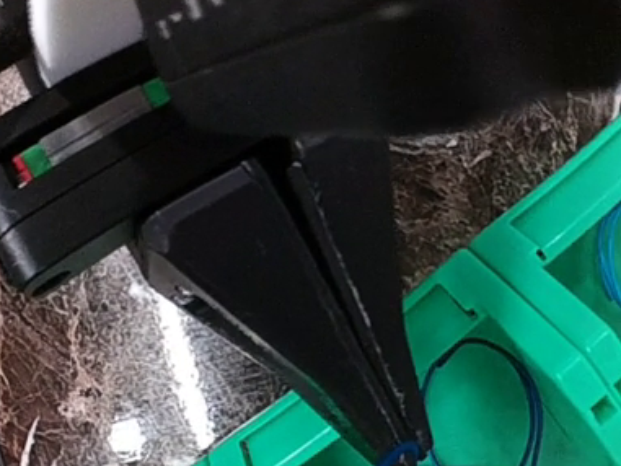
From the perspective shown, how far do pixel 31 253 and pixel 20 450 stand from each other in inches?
8.37

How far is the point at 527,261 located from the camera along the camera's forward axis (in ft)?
0.54

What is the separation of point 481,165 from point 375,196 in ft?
0.43

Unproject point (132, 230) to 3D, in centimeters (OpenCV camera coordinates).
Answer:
(-3.0, -0.1, 9.1)

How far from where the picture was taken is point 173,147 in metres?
0.09

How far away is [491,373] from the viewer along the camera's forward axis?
20.8 centimetres

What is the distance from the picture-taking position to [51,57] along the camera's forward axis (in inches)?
3.14

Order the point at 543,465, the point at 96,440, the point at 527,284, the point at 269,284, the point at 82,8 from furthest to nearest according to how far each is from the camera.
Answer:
the point at 96,440, the point at 543,465, the point at 527,284, the point at 269,284, the point at 82,8

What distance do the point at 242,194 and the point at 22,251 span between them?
37mm

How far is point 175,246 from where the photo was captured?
87 mm

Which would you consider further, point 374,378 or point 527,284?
point 527,284

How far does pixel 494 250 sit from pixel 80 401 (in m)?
0.19

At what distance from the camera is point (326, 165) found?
97 millimetres

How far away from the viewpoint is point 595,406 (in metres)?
0.13

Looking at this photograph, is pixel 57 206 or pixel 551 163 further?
pixel 551 163

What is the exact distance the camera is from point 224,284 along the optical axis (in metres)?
0.09

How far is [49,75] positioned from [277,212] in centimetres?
4.6

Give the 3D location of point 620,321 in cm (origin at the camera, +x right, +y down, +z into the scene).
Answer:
(12.7, 3.5, 20.2)

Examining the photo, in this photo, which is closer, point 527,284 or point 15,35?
point 15,35

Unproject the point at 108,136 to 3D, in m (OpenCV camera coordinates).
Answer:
(-0.033, -0.016, 0.086)

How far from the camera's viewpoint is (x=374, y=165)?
102mm

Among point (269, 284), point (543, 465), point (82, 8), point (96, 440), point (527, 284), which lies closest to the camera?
point (82, 8)

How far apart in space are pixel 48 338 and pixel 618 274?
0.828ft
